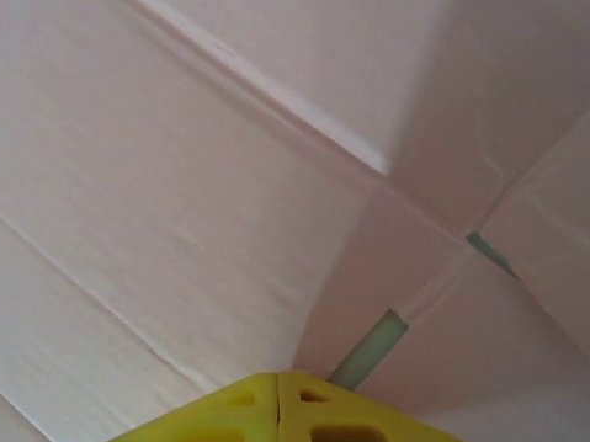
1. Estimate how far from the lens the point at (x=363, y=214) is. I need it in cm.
From the lens, the point at (x=363, y=214) is about 8.6cm away.
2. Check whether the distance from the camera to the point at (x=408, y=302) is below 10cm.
yep
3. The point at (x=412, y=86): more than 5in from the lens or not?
nope
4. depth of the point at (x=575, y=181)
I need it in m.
The point at (x=575, y=181) sits 0.076m from the camera.
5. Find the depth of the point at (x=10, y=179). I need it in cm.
The distance between the lens and the point at (x=10, y=179) is 10.6cm.
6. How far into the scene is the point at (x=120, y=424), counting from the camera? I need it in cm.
The range from the camera to the point at (x=120, y=424) is 11.1cm.
